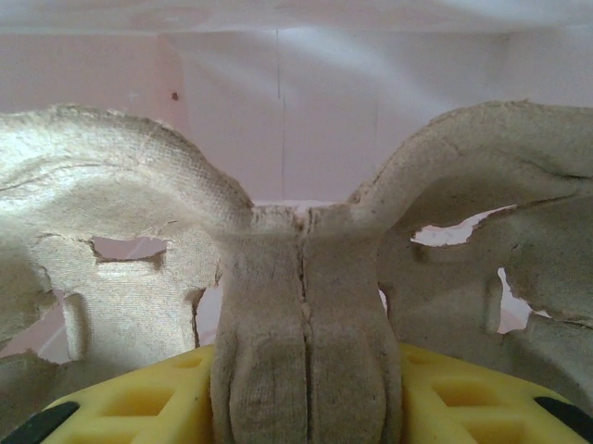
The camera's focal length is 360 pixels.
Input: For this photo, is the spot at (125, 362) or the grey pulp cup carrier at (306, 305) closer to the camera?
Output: The grey pulp cup carrier at (306, 305) is closer to the camera.
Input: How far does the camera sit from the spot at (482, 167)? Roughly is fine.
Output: Maybe 3 inches.
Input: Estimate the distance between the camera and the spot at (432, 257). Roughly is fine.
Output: Roughly 4 inches.
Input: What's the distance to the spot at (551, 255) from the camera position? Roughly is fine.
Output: Around 4 inches.
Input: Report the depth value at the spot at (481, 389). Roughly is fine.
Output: About 3 inches.
